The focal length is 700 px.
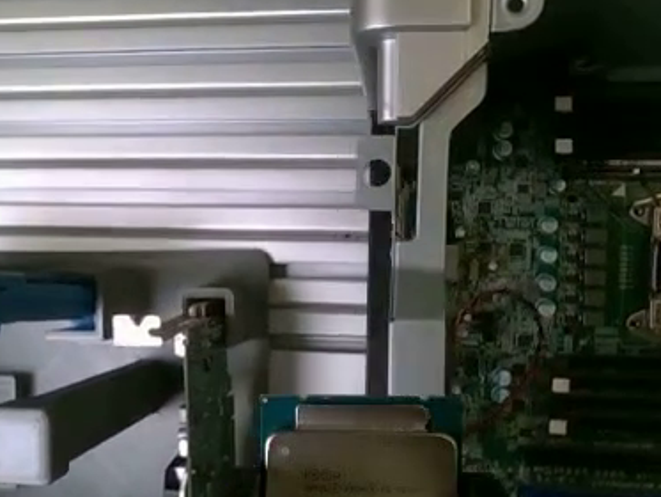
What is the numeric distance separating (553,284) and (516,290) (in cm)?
1.9

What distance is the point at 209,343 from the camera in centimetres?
33.3

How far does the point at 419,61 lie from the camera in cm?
21.9

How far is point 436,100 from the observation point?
22.6 centimetres

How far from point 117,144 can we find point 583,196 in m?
0.255

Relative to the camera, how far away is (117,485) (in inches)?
15.20

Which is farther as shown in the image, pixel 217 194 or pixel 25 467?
pixel 217 194

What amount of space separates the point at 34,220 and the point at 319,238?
0.170 metres

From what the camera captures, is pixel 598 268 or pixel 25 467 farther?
pixel 598 268

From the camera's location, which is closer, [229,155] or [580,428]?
[580,428]

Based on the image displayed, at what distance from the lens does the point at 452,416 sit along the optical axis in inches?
5.74

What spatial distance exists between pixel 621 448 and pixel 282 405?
0.861 ft

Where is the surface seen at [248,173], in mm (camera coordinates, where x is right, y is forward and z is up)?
(-46, 390, 42)

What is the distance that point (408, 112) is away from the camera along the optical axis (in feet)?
0.719

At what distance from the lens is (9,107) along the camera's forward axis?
1.338ft

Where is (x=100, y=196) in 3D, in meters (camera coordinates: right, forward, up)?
(-0.133, 0.401, 0.030)

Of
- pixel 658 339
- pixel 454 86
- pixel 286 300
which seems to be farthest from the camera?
pixel 286 300

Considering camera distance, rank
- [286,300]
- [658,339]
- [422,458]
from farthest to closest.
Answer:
[286,300] → [658,339] → [422,458]

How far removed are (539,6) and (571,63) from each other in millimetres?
123

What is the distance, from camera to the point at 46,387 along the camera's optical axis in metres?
0.393

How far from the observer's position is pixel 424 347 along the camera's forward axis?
0.694 ft

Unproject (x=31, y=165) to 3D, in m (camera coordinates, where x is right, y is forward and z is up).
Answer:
(-0.177, 0.408, 0.048)
